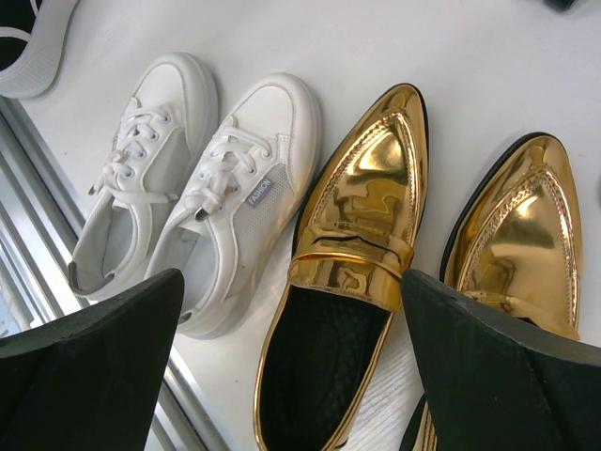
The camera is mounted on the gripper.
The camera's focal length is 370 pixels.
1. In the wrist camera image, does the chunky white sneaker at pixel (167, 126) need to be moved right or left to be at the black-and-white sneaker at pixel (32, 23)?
left
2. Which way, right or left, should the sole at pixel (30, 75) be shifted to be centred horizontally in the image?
right
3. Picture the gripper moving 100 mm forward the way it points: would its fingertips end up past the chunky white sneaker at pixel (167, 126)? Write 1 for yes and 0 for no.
0
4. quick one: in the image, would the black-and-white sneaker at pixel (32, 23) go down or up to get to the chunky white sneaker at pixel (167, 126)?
down
